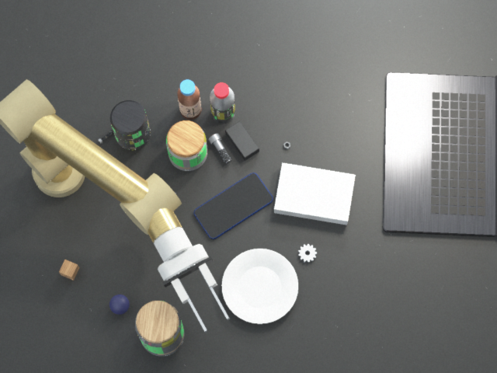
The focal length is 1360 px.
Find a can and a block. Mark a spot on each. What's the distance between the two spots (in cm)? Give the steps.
Can: pixel (130, 125), depth ≈ 274.4 cm
Block: pixel (242, 141), depth ≈ 282.4 cm
Offset across the image ≈ 22.8 cm
Depth offset = 282.4 - 274.4 = 8.0 cm
Straight-line distance = sqrt(offset across the image^2 + depth offset^2) = sqrt(22.8^2 + 8.0^2) = 24.2 cm
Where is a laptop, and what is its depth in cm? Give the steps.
Position in the image: (440, 155)
Edge pixels: (439, 234), (443, 74)
Span in pixels = sqrt((443 - 439)^2 + (234 - 74)^2) = 160 px
Real span ≈ 34.5 cm
Depth = focal length * real span / span in pixels = 1360 * 34.5 / 160 = 293.2 cm
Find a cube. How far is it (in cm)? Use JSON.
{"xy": [69, 270], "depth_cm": 274.5}
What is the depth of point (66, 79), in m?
2.889
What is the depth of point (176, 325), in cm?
259.1
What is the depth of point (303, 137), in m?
2.850
